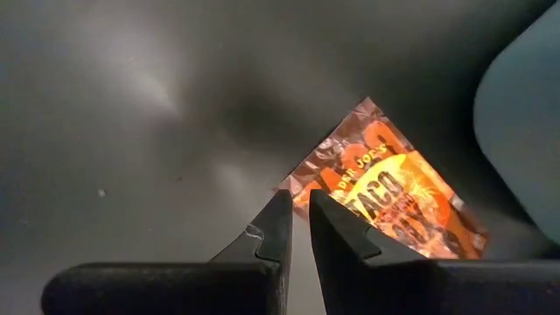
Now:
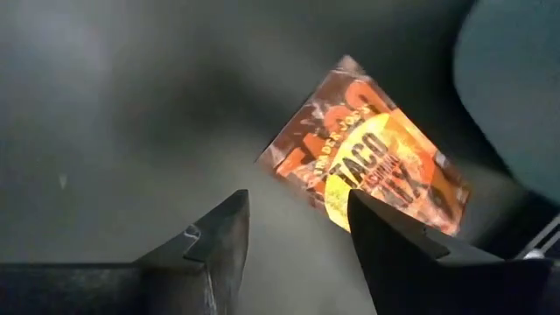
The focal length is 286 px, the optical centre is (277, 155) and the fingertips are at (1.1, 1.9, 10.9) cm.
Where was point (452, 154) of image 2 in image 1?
[472, 199]
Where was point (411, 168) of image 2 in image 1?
[426, 209]
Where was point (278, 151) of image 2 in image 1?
[296, 182]
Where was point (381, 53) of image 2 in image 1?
[400, 96]
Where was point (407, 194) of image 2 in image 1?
[421, 235]
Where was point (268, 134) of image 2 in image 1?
[287, 165]
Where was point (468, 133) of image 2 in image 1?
[490, 180]
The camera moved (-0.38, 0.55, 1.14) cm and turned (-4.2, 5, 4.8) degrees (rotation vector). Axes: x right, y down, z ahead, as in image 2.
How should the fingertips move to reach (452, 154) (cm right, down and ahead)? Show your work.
Same point in image 1: (472, 199)
Lens distortion: small, but the shift is too small to rely on once the turn is undone
Estimated depth ≈ 19.8 cm
Right of the camera ≈ 12.3 cm
Down from the camera ≈ -0.1 cm
Offset = (right, down, depth) - fingertips = (12.3, -0.1, 19.8) - (1.1, 1.9, 10.9) = (11.2, -2.0, 8.9) cm
Between the fingers? no
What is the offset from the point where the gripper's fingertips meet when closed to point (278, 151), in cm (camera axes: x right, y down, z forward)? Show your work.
Same point in image 1: (296, 182)
Lens distortion: small
With the camera's turn undone = (296, 182) rotated by (4.2, -5, -4.8) degrees = (272, 160)
Disparity in y = 160 - 151 = 9 px, too small to triangulate
Estimated depth ≈ 17.5 cm
Right of the camera = (x - centre x) · depth / focal length = (278 - 277) · 17.5 / 286 = 0.1 cm
Down from the camera = (y - centre y) · depth / focal length = (151 - 155) · 17.5 / 286 = -0.2 cm
Offset = (right, down, depth) - fingertips = (0.1, -0.2, 17.5) - (1.1, 1.9, 10.9) = (-1.0, -2.1, 6.6) cm
Between the fingers? no
